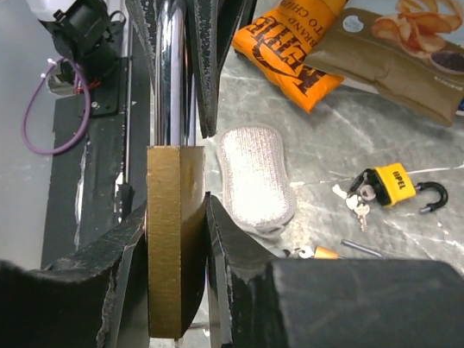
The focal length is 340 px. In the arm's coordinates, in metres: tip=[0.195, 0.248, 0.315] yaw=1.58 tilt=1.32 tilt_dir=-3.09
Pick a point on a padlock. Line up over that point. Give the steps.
Padlock: at (390, 180)
Where the gripper would land: (234, 280)
Offset right in the picture ≈ 0.194 m
Offset up in the picture ≈ 0.107 m
Picture right, in the arm's axes = (cos(yaw), sin(yaw)) = (cos(1.58), sin(1.58)) = (-0.009, 1.000)
Picture up, in the arm's axes = (-sin(yaw), cos(yaw)) = (-1.000, -0.009)
Move = offset right × picture right + offset up × picture up = 0.194 × (-0.009, 1.000) + 0.107 × (-1.000, -0.009) = (-0.109, 0.193) m
Goal = tip + move = (0.195, 0.248) + (-0.109, 0.193) = (0.086, 0.441) m
Length of the move = √((-0.109)² + 0.193²) = 0.222 m
Lined up before moving (within 0.02 m)? 0.222 ≥ 0.02, so no
